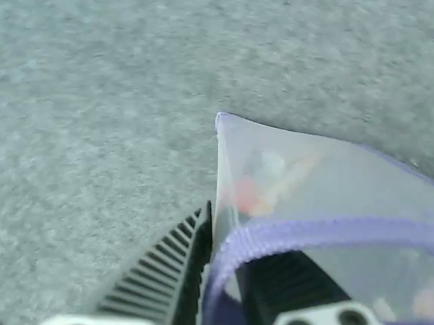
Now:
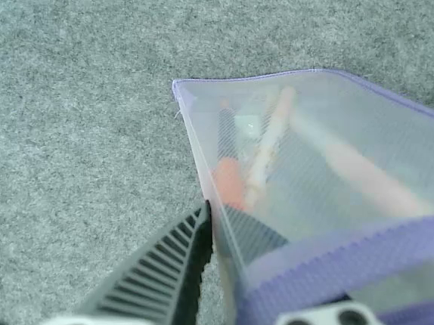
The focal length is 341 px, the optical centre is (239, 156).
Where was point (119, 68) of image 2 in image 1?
[182, 89]
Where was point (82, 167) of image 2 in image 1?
[132, 171]
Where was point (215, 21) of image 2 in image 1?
[275, 64]
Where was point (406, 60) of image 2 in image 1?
out of view
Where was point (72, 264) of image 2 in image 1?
[105, 260]
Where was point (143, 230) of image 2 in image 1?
hidden
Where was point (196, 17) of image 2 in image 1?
[258, 57]
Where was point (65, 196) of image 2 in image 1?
[111, 195]
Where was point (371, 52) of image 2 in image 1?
[409, 115]
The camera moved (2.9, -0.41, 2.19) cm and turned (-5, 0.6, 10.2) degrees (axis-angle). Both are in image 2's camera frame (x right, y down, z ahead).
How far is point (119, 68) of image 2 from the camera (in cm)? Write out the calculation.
In image 1: (182, 89)
Lens distortion: small
Without the rotation = (182, 89) rotated by (5, -0.6, -10.2) degrees = (163, 69)
Disparity in x = 163 − 119 = 44 px
Pixels from centre = 163 − 239 = -76 px
Depth = (focal length × move right − pixels from centre × move ahead) ÷ disparity = (341 × 2.9 − (-76) × 2.19) ÷ 44 = (988.9 − (-166.44)) ÷ 44 = 1155.34 ÷ 44 = 26.3 cm
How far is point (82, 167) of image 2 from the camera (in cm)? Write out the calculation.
In image 1: (132, 171)
Lens distortion: small
Without the rotation = (132, 171) rotated by (5, -0.6, -10.2) degrees = (130, 160)
Disparity in x = 130 − 82 = 48 px
Pixels from centre = 130 − 239 = -109 px
Depth = (focal length × move right − pixels from centre × move ahead) ÷ disparity = (341 × 2.9 − (-109) × 2.19) ÷ 48 = (988.9 − (-238.71)) ÷ 48 = 1227.61 ÷ 48 = 25.6 cm
